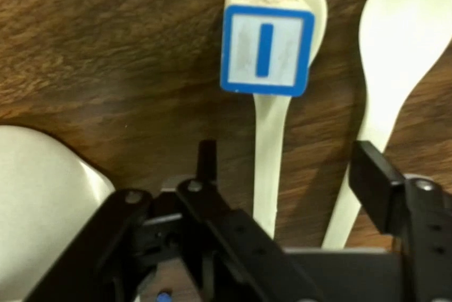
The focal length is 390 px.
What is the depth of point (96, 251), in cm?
9.3
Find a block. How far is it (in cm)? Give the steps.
Pixel: (268, 29)
Opposite edges: (222, 40), (310, 46)
Apparent size = √((310 - 222)² + (46 - 40)²) = 88 px
Actual size ≈ 2.8 cm
Distance from the camera = focal length · actual size / apparent size = 390 · 2.8 / 88 = 12.4 cm
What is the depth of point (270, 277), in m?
0.08
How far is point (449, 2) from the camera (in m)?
0.14
